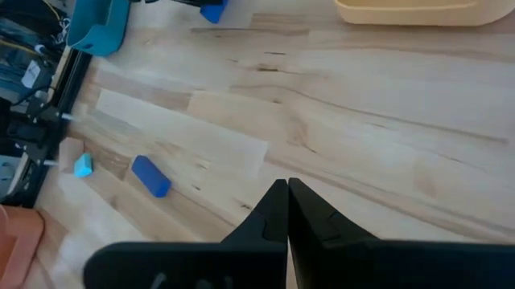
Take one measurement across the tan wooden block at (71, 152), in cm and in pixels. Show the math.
Real span ≈ 6.8 cm
Edges: (71, 137), (71, 172)
Span in the image = 172 − 137 = 35 px
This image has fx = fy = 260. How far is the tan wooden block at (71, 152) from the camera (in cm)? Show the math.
Distance = focal length × real span / span in the image = 260 × 6.8 / 35 = 50.5 cm
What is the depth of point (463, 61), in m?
0.203
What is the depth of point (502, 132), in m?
0.181
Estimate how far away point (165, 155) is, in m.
0.369
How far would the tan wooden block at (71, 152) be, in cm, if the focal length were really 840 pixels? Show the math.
Distance = focal length × real span / span in the image = 840 × 6.8 / 35 = 163.2 cm
